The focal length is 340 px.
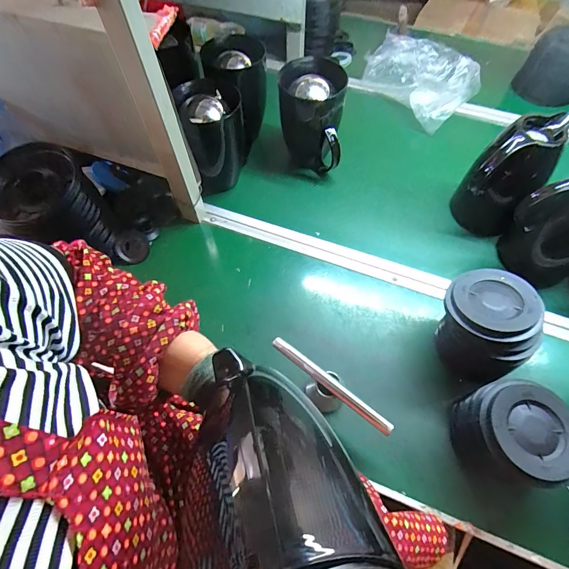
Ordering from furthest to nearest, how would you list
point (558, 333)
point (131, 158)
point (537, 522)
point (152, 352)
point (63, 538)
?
point (131, 158)
point (558, 333)
point (537, 522)
point (152, 352)
point (63, 538)

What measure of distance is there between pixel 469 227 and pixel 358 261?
25.1 cm

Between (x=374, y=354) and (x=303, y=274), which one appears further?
(x=303, y=274)

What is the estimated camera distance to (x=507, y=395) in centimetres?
44.1

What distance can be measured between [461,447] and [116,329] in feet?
1.65

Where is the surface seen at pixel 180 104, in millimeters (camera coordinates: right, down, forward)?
(-192, -333, 634)

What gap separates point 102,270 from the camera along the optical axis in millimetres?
374

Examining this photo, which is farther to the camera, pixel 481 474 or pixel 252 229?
pixel 252 229

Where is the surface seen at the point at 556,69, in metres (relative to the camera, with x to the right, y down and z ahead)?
(0.684, -0.542, 0.863)

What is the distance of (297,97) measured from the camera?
652mm

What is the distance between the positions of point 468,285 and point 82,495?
50.7cm

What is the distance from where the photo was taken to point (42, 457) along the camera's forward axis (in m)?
0.20

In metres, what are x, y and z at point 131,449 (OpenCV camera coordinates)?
(-0.127, 0.137, 0.285)

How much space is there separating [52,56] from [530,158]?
778 millimetres

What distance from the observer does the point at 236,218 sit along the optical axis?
0.70 meters

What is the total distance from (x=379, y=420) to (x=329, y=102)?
0.53m

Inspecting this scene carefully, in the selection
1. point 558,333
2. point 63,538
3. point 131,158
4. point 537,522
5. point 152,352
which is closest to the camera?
point 63,538

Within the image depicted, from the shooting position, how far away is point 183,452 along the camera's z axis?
1.338ft

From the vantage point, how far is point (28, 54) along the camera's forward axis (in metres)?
0.54

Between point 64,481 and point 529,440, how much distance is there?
489 mm

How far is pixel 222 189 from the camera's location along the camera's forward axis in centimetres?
74.4

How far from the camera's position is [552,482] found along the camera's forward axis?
39.8 centimetres

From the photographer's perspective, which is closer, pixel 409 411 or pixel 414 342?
pixel 409 411
